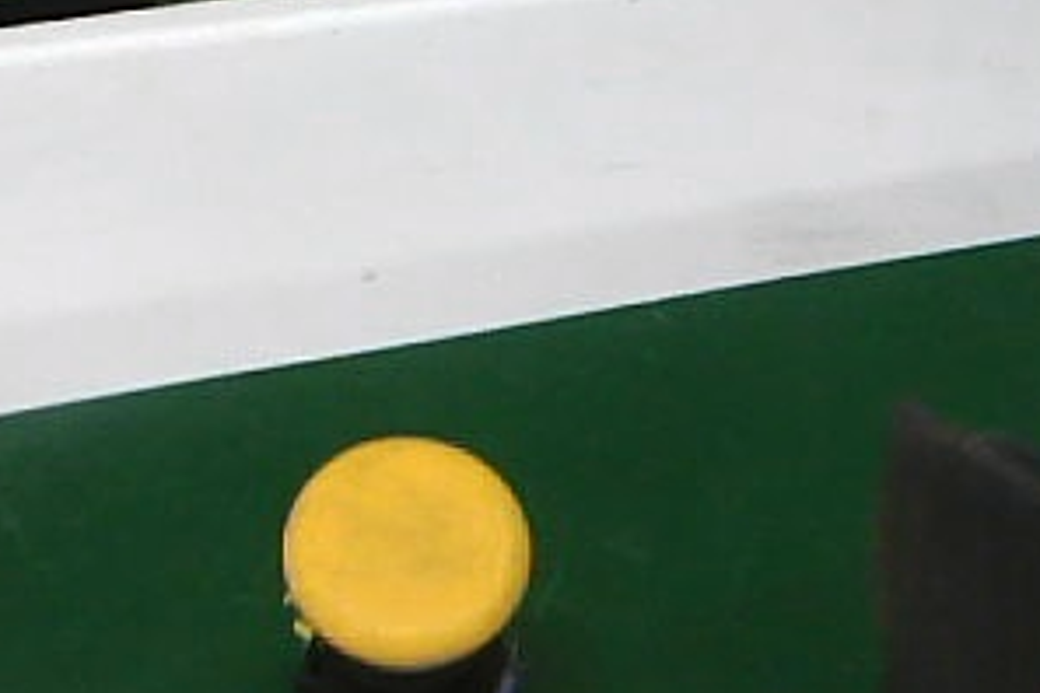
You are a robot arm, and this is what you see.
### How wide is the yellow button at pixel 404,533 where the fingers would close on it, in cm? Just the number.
3.8

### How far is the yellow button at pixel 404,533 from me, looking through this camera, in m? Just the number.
0.265

